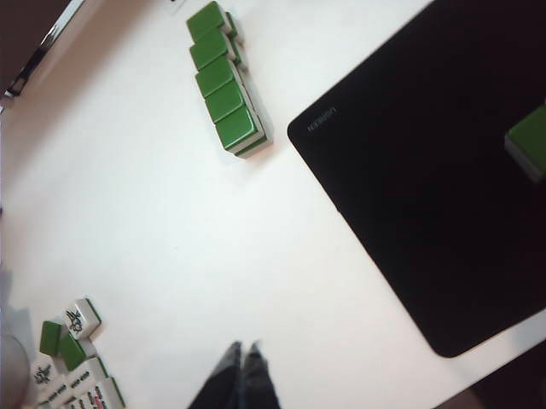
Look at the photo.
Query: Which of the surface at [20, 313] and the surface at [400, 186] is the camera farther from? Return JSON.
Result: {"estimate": "surface at [20, 313]"}
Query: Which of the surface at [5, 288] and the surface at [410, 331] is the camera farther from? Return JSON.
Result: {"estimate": "surface at [5, 288]"}
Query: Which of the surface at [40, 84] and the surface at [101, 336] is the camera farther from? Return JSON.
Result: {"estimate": "surface at [40, 84]"}
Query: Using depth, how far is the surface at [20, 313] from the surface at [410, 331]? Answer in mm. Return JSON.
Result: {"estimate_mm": 569}
